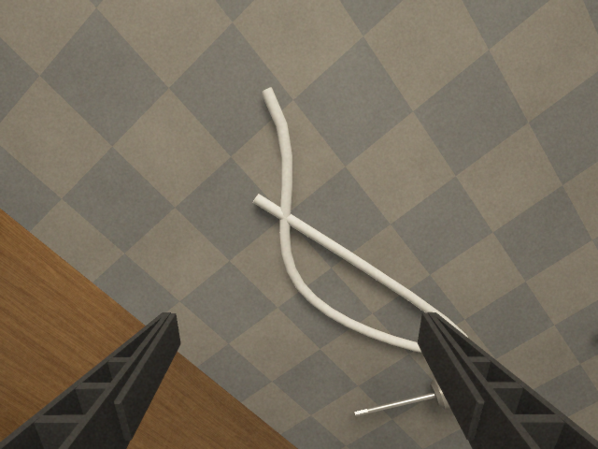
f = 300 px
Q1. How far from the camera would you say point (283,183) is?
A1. around 17.7 cm

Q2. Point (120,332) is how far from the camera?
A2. around 115.3 cm

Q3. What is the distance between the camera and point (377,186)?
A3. around 18.4 cm

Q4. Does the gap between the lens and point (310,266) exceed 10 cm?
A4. yes

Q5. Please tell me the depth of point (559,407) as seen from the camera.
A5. around 24.9 cm

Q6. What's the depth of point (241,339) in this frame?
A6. around 22.1 cm

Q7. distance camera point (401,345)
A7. around 21.7 cm

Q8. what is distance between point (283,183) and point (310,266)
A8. around 5.9 cm

